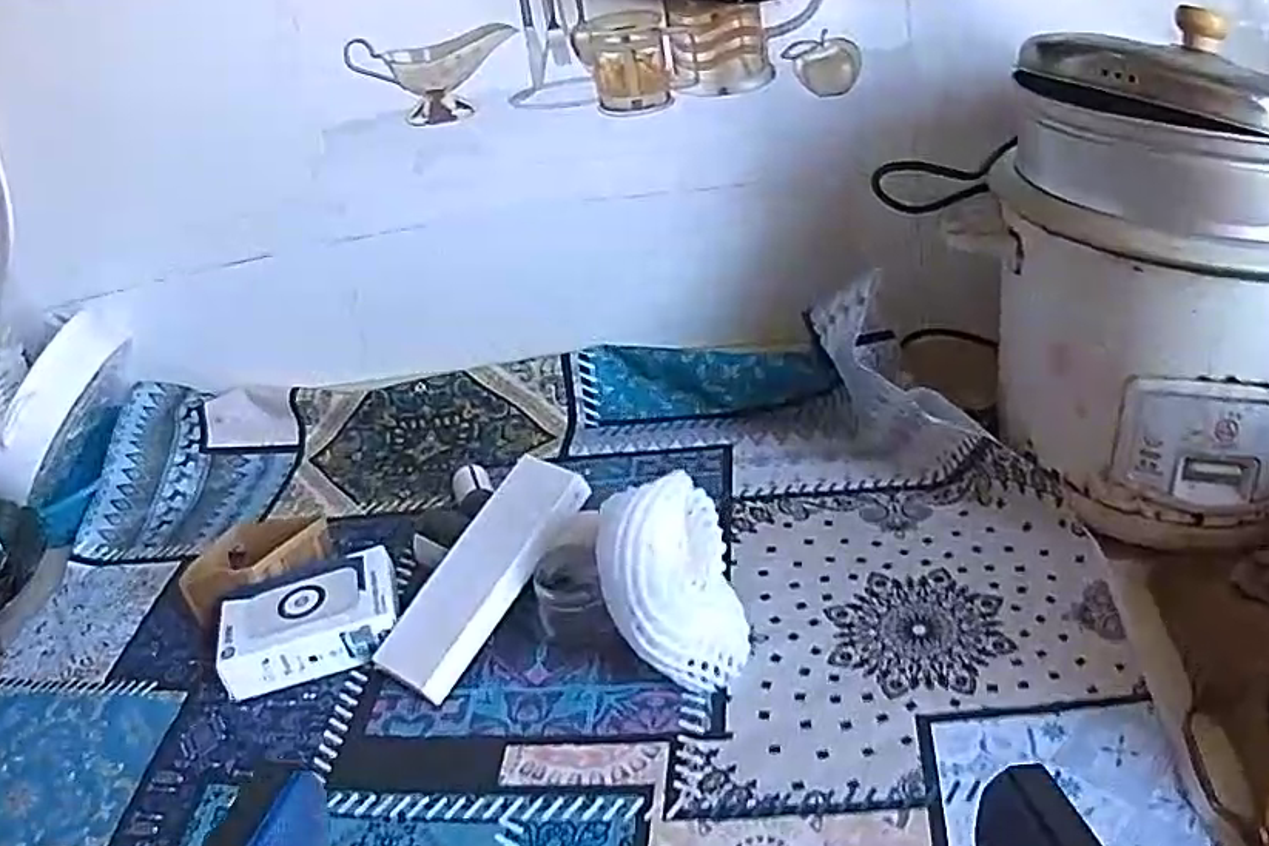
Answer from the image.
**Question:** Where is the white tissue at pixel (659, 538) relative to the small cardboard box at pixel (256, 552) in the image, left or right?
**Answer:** Right.

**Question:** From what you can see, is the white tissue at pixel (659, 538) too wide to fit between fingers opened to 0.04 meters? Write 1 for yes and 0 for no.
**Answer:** 1

